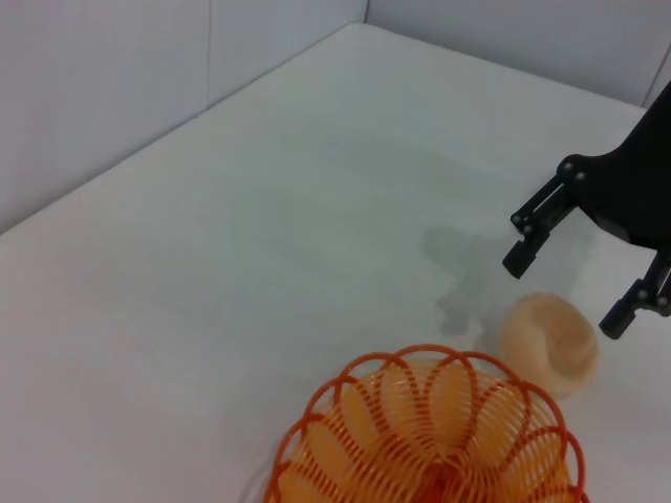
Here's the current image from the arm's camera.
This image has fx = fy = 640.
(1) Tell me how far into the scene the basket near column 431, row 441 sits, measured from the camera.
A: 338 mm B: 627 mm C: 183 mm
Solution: A: 338 mm
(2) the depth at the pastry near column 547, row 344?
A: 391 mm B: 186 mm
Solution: A: 391 mm
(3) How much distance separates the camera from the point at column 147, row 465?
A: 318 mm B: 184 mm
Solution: A: 318 mm
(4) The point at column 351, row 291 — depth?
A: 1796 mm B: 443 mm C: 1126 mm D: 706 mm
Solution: B: 443 mm
